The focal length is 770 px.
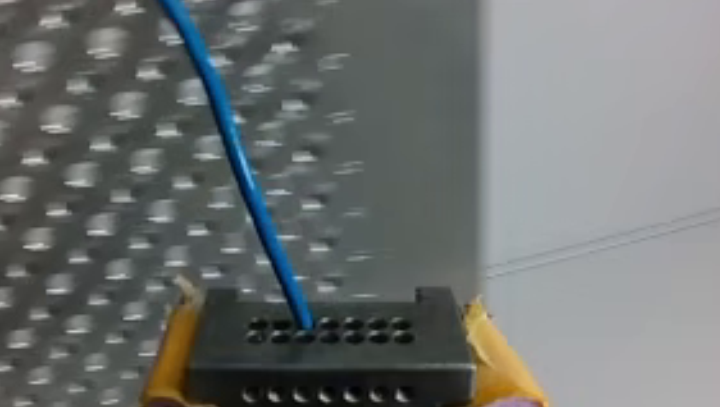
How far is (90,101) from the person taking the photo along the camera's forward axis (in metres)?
0.22

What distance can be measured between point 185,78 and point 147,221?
5.3 cm

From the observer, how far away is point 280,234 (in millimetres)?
269

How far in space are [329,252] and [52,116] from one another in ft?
0.35

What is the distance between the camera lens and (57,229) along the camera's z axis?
241mm

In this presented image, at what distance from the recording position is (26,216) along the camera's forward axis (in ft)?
0.77

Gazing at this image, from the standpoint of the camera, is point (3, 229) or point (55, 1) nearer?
point (55, 1)

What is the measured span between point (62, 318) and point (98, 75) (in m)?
0.09

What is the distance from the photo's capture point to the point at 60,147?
22.6 centimetres

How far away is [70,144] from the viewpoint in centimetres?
22.6

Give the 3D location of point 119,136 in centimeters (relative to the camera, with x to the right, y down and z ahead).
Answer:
(-7.3, -2.0, 23.0)

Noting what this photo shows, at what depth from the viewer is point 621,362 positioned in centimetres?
58.5

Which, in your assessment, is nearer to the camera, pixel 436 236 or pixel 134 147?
pixel 134 147

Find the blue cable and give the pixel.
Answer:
(221,113)

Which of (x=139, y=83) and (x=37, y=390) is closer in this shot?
(x=139, y=83)

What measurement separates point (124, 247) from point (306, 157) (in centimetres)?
6.7

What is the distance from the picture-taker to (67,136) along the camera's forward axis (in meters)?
0.22

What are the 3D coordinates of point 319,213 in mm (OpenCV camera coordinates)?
(-14, 4, 268)
